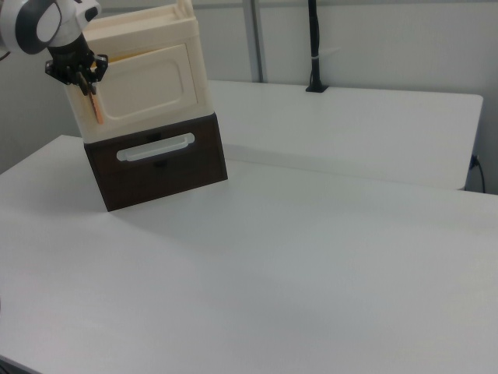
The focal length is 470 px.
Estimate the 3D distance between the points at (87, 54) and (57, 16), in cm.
16.6
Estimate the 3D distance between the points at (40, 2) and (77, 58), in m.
0.183
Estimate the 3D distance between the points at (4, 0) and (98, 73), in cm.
28.3
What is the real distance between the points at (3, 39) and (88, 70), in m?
0.255
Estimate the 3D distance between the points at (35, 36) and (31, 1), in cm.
5.3
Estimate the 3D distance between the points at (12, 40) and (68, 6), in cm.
14.6
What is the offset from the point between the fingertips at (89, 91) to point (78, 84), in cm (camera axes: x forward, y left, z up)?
-4.2, 1.2, 0.7
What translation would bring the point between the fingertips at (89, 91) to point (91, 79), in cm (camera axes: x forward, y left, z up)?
-4.8, -2.0, 1.6
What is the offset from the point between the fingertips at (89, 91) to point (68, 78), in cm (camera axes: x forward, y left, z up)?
-5.1, 2.9, 1.8
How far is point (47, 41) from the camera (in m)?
0.795
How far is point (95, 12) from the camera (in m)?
0.925
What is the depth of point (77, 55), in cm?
94.1
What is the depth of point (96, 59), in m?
0.993
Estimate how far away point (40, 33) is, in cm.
77.4
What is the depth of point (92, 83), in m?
1.051
